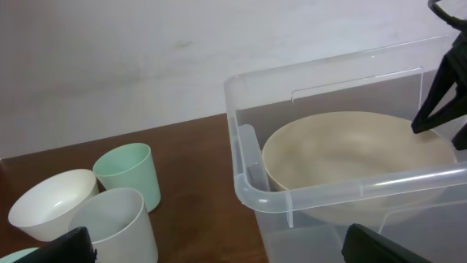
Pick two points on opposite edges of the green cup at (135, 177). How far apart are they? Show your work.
Physical size ≈ 6.6 cm
Endpoints: (103, 185), (155, 173)
Apparent size = √((155 − 103)² + (185 − 173)²) = 53 px
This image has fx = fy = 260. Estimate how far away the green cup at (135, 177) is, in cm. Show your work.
Distance = focal length × physical size / apparent size = 260 × 6.6 / 53 = 32.4 cm
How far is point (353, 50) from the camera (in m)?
0.578
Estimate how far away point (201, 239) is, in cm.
31.4
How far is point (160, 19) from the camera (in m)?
0.521
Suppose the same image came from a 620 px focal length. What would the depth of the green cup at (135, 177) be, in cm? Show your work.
Distance = focal length × physical size / apparent size = 620 × 6.6 / 53 = 77.2 cm
